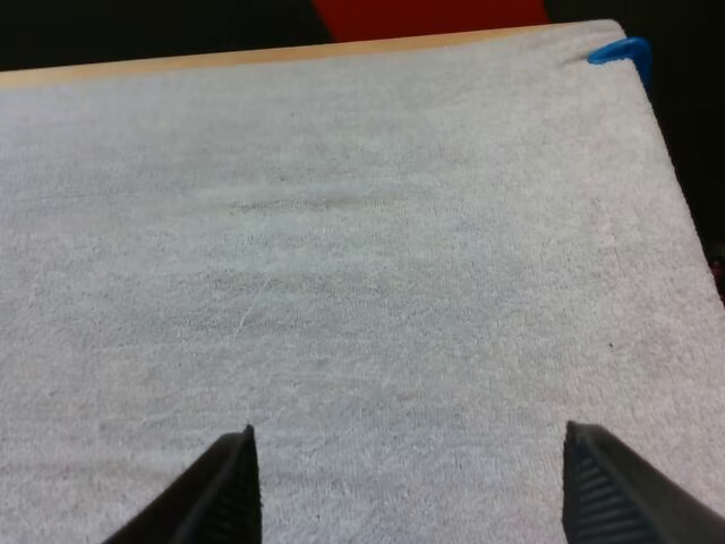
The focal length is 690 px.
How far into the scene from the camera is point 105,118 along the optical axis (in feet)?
2.179

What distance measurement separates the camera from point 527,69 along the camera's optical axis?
0.629 m

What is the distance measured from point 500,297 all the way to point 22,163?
453 mm

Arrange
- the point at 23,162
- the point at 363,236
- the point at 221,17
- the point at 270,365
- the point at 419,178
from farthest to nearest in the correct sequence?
the point at 221,17
the point at 23,162
the point at 419,178
the point at 363,236
the point at 270,365

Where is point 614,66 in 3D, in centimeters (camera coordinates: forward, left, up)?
(61.3, -21.5, 19.1)

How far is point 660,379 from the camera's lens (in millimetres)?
378

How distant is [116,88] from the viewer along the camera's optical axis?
70.5 cm

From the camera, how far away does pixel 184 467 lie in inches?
14.93

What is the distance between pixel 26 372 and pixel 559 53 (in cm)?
51.6

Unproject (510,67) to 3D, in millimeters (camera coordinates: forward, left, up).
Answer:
(637, -128, 198)

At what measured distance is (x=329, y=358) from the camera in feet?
1.374

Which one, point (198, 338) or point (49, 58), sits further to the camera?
point (49, 58)

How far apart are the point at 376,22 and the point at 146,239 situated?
63.0 cm

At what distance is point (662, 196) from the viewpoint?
19.02 inches

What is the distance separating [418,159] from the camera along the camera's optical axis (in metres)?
0.553

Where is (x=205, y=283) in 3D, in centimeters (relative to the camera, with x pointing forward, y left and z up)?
(48.1, 11.5, -0.1)

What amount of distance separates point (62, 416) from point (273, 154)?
0.273 meters

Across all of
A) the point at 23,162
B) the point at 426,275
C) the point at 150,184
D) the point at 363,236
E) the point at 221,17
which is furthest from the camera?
the point at 221,17

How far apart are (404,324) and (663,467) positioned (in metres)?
0.164

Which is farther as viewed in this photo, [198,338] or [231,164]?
[231,164]

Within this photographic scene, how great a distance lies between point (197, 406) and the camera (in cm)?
40.7

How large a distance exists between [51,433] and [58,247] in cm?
17.7

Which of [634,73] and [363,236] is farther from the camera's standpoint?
[634,73]
